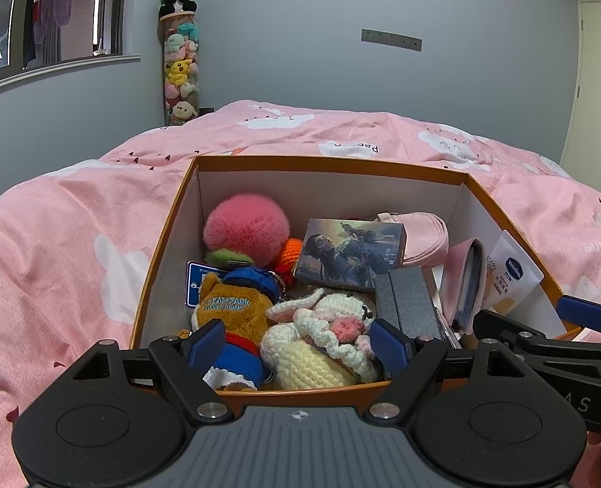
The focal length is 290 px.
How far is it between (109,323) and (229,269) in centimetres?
11.8

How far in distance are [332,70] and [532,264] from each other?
2020 millimetres

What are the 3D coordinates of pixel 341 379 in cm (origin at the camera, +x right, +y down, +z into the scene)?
(2.2, 7.3, 14.7)

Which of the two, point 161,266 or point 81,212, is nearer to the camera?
point 161,266

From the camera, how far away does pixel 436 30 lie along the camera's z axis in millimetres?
1490

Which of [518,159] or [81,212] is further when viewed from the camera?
[518,159]

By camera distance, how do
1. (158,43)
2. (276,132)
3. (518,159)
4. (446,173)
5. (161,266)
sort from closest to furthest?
(161,266), (446,173), (276,132), (518,159), (158,43)

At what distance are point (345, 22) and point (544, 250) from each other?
79.57 inches

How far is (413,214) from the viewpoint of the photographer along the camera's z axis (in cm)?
29.3

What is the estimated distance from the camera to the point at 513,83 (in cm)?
153.6

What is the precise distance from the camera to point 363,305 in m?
0.197

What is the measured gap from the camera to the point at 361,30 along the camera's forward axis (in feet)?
5.258

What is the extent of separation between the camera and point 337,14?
1559 mm

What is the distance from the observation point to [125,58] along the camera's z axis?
4.335 ft

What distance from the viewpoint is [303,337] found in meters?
0.179

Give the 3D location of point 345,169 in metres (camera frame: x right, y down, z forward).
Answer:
(0.045, -0.075, 0.288)

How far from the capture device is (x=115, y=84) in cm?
131.4

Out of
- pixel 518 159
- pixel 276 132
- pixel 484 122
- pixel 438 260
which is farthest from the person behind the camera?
pixel 484 122

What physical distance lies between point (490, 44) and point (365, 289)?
2.366m

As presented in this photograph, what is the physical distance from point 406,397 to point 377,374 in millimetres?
94

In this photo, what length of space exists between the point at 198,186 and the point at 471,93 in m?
2.223

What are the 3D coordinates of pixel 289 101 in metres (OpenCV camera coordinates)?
(-0.077, -1.030, 1.951)

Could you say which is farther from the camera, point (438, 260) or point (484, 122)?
point (484, 122)
